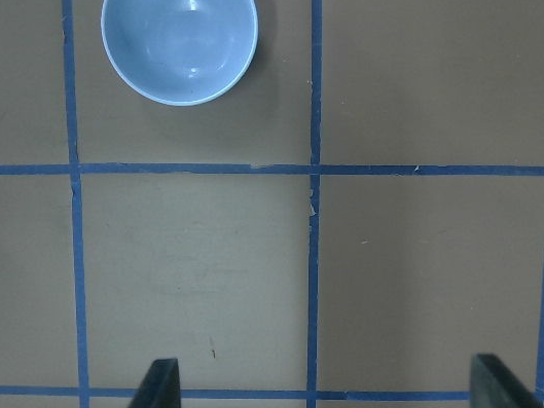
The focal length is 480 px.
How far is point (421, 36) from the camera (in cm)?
46.4
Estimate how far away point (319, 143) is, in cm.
47.6
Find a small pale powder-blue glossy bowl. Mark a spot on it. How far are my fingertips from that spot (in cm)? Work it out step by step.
Where the fingertips would meet: pixel (321, 367), depth: about 16.0 cm
Small pale powder-blue glossy bowl: pixel (180, 29), depth: about 45.7 cm
Forward = object depth - fingertip depth = 45.7 - 16.0 = 29.7 cm
Right of the fingertips: about -11.2 cm
Down from the fingertips: about -21.7 cm
Straight-line distance = sqrt(forward^2 + right^2 + down^2) = sqrt(29.7^2 + (-11.2)^2 + (-21.7)^2) = 38.5 cm
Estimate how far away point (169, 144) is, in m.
0.48
